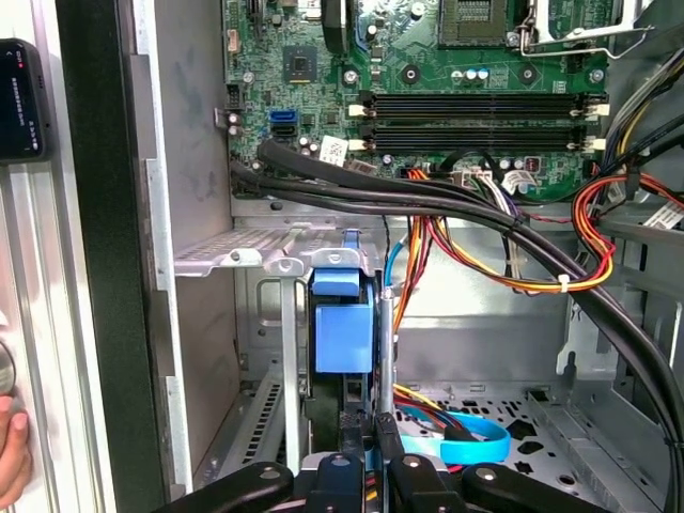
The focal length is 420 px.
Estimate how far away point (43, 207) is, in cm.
31.1
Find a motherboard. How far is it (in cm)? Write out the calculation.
Position in the image: (381, 88)
Edge pixels: (227, 99), (605, 99)
Apparent span = 605 − 227 = 378 px
Physical span ≈ 23.7 cm
Distance from the camera = focal length × physical span / apparent span = 420 × 23.7 / 378 = 26.3 cm
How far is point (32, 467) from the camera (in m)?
0.35
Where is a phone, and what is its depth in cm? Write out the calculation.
Position in the image: (25, 125)
Edge pixels: (25, 42), (25, 161)
Apparent span = 161 − 42 = 119 px
Physical span ≈ 7.8 cm
Distance from the camera = focal length × physical span / apparent span = 420 × 7.8 / 119 = 27.5 cm
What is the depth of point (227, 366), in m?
0.28
